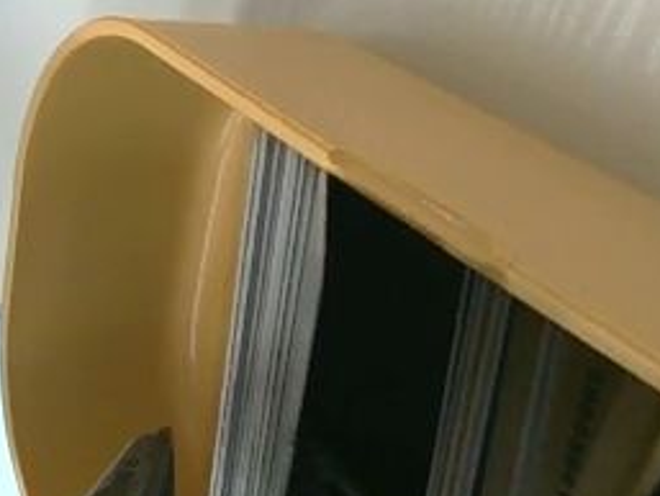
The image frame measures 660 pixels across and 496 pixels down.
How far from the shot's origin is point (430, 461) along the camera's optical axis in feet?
0.48

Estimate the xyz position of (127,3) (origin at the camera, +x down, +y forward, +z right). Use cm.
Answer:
(-5.3, 24.5, -4.5)

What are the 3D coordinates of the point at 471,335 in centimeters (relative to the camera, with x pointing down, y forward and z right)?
(1.1, 14.4, 1.8)

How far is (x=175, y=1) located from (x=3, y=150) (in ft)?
0.33

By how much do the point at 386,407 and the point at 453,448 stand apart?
0.01 m

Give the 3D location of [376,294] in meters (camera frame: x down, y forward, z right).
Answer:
(0.006, 0.150, 0.006)

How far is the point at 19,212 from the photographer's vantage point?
7.70 inches

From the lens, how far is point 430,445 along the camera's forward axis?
0.15 meters

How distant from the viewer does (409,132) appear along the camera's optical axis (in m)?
0.13

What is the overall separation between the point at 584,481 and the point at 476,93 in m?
0.06

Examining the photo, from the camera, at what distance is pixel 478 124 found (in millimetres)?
139

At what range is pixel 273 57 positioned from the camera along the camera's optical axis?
0.494 ft

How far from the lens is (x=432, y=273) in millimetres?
147

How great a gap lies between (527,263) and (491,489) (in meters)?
0.05

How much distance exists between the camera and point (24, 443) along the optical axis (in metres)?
0.20

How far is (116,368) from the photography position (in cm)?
21.1
